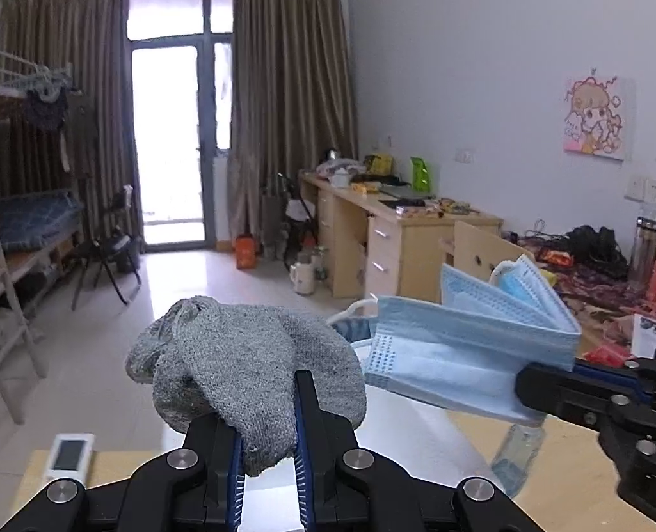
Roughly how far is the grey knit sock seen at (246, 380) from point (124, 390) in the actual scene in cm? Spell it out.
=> one hundred seventy-six centimetres
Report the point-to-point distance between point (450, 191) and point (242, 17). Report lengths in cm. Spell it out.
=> two hundred thirty-nine centimetres
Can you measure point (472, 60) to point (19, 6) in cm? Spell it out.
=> three hundred eighty centimetres
